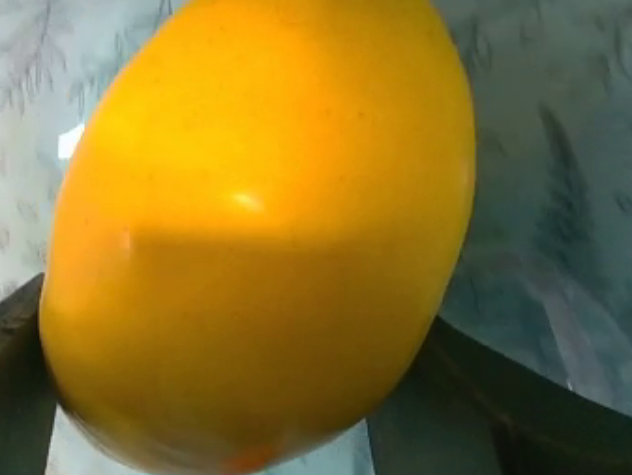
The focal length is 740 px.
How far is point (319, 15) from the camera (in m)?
0.090
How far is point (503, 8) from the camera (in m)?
0.133
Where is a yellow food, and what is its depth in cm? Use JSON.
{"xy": [263, 214], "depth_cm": 8.5}
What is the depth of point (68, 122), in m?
0.207
